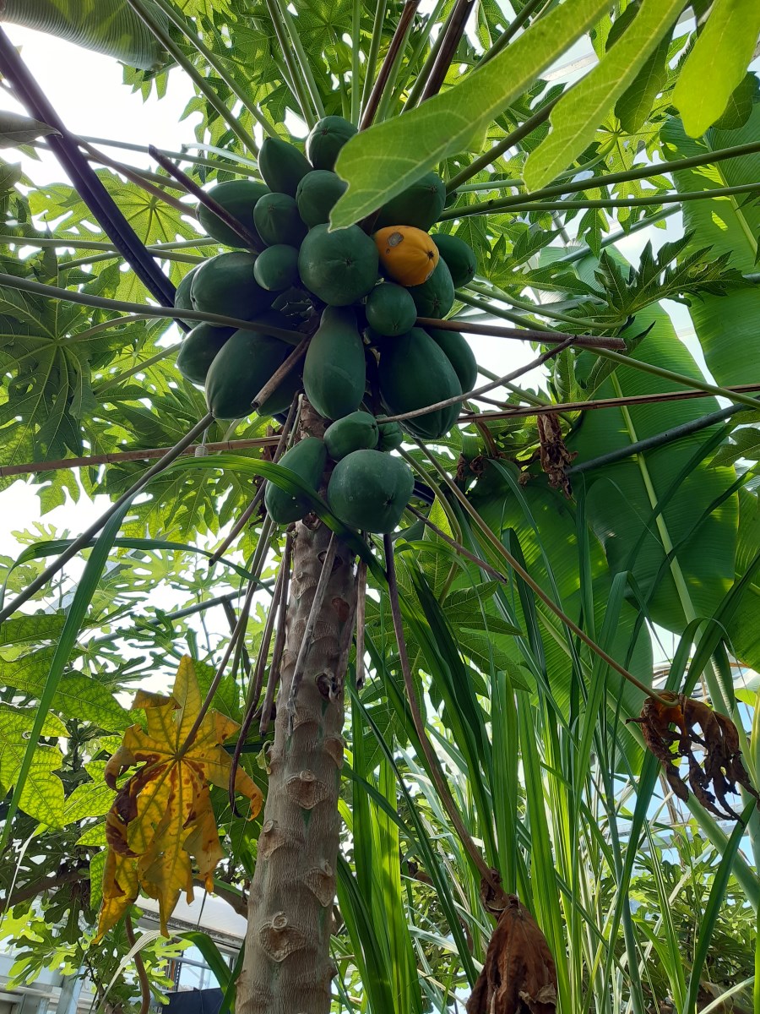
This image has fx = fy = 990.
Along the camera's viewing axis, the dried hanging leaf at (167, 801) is 1.57 meters out.
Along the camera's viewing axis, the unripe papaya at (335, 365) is 1.50 meters out.
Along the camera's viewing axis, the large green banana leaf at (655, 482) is 2.89 meters out.
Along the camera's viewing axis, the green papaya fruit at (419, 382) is 1.57 meters out.
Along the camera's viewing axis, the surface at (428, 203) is 1.63 meters out.
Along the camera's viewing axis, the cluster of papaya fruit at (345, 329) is 1.57 meters out.
